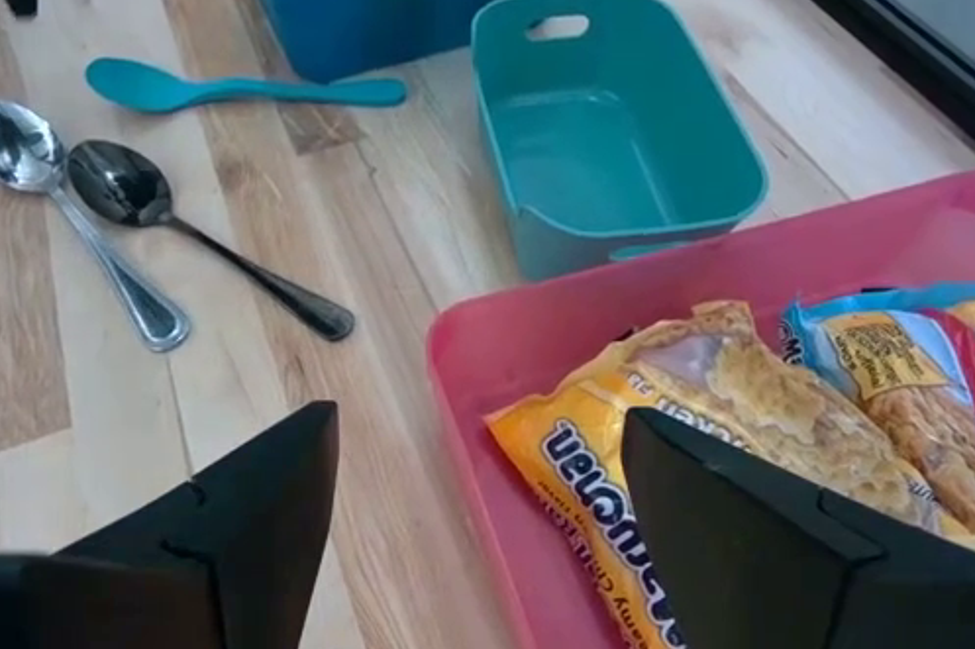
the on-screen vertical direction for getting the pink tray located at (473, 389) to the yellow packet located at (595, 489) is down
Best lateral move for the gripper to clear the yellow packet located at (595, 489): left.
